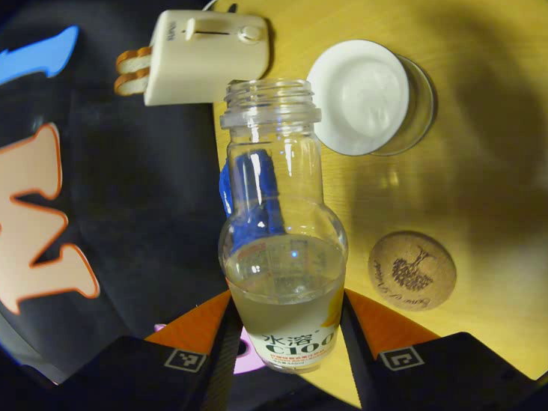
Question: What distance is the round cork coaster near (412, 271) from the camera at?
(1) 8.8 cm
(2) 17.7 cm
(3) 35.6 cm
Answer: 2

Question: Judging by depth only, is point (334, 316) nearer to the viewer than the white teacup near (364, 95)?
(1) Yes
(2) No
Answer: 1

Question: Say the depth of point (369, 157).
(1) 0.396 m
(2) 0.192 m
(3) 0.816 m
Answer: 2

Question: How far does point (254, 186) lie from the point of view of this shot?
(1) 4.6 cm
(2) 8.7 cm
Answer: 2

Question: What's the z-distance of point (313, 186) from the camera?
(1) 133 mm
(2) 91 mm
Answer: 2

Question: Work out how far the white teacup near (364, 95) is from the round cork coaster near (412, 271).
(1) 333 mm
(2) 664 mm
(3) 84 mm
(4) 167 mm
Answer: 4

